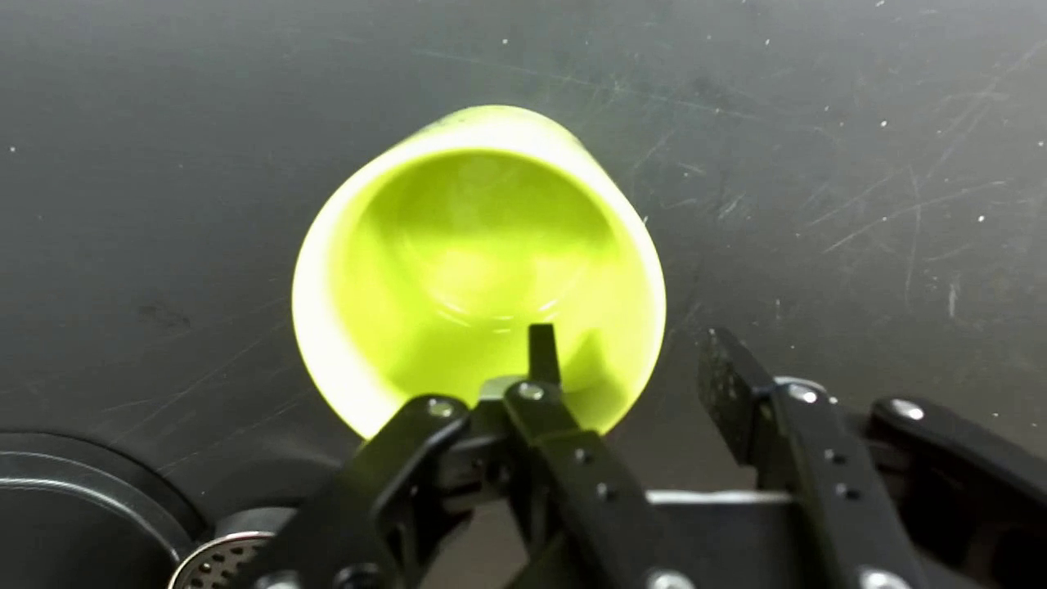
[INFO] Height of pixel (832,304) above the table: 0.0 cm
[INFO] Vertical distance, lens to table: 22.3 cm
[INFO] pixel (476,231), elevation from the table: 1.7 cm
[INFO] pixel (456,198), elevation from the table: 1.6 cm
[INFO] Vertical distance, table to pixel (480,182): 1.5 cm
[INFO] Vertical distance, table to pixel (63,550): 3.0 cm
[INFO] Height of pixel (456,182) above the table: 1.6 cm
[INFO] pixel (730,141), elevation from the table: 0.0 cm
